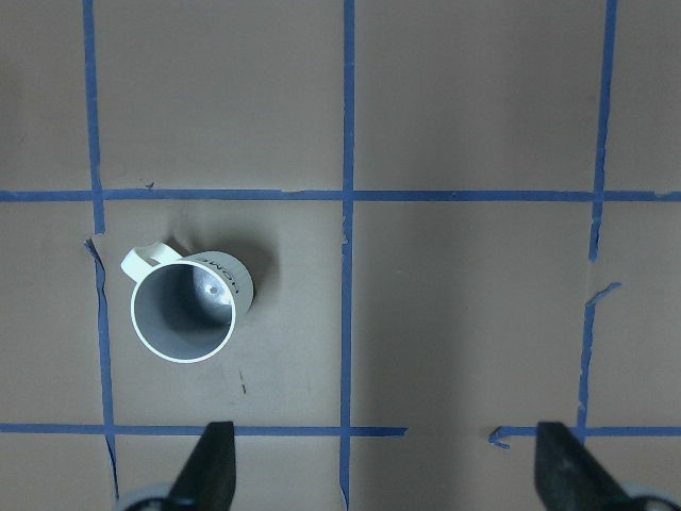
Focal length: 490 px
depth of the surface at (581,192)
approx. 47.3 centimeters
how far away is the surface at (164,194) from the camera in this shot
approx. 47.4 centimeters
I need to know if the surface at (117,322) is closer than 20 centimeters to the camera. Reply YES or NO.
NO
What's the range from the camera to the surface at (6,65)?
approx. 45.8 centimeters
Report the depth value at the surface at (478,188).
approx. 47.3 centimeters
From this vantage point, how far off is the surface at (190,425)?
approx. 50.4 centimeters
